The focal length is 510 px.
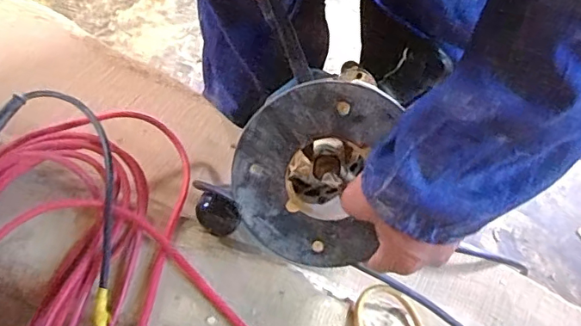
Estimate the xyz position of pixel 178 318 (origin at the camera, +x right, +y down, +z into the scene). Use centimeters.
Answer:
(-10.1, 14.1, 46.2)

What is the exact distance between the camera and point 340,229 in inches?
16.91

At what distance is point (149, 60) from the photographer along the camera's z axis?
4.227ft

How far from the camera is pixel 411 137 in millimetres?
344

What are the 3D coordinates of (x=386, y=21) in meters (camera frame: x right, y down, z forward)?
(0.104, -0.154, 0.557)

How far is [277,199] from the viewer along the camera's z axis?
0.419 metres

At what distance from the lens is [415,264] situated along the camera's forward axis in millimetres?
397

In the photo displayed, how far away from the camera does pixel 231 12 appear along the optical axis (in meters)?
0.545

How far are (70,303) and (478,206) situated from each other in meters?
0.342

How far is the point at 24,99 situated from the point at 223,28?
0.728 ft

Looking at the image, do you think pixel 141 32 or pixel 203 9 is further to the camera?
pixel 141 32

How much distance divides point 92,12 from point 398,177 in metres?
1.263

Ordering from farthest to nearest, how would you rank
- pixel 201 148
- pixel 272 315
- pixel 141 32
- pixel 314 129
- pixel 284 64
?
pixel 141 32 → pixel 201 148 → pixel 284 64 → pixel 272 315 → pixel 314 129

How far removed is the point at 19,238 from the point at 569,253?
108.6 centimetres

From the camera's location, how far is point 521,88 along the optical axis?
299 millimetres

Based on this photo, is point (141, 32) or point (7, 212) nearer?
point (7, 212)

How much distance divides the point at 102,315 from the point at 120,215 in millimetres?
96

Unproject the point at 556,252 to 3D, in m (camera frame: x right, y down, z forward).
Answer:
(0.567, 0.190, 1.139)

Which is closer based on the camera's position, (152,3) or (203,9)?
(203,9)

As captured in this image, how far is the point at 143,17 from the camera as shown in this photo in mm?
1364

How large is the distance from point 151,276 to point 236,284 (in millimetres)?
79

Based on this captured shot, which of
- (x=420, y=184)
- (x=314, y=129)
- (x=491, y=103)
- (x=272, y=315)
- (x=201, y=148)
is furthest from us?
(x=201, y=148)

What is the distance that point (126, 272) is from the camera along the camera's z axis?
1.542 feet
